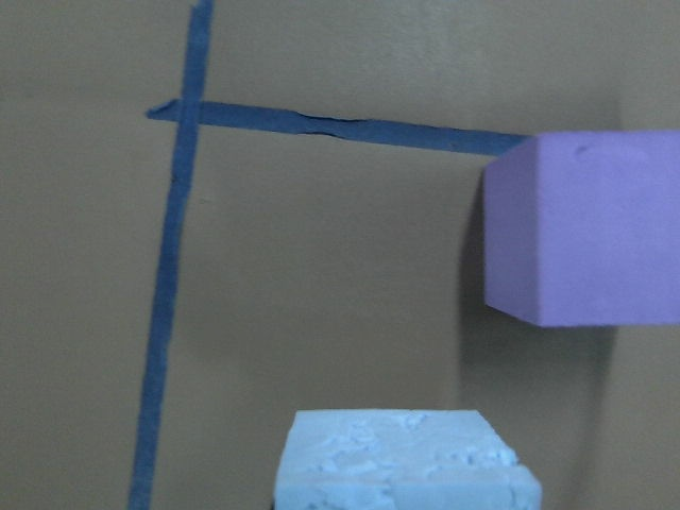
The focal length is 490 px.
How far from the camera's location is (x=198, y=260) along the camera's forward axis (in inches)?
8.30

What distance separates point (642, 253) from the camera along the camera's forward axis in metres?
0.152

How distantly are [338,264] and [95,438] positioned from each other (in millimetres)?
129

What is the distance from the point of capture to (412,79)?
0.690 feet

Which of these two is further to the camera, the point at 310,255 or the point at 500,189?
the point at 310,255

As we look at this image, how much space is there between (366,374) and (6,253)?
6.42 inches

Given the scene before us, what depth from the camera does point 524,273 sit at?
0.542 ft

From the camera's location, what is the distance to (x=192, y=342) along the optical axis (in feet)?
0.692

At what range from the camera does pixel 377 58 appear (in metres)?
0.210

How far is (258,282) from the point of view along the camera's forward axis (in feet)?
0.692

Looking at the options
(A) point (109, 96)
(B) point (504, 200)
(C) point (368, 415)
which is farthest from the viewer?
(A) point (109, 96)

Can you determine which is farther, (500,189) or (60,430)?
(60,430)

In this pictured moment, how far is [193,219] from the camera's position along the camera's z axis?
21.1 cm

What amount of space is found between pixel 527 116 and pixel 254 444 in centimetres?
18.3

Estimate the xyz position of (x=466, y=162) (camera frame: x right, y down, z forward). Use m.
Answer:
(0.054, -0.039, 0.211)

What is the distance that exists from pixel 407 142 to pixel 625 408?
5.84 inches

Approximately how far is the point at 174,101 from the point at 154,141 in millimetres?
19

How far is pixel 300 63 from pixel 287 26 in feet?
0.055

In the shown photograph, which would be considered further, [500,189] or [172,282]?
[172,282]

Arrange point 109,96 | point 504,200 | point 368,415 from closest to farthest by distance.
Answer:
point 368,415 < point 504,200 < point 109,96

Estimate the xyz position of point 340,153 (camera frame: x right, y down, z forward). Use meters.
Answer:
(0.000, -0.043, 0.211)

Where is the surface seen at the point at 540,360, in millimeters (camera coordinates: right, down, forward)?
(86, 46, 212)

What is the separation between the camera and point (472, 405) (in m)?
0.212
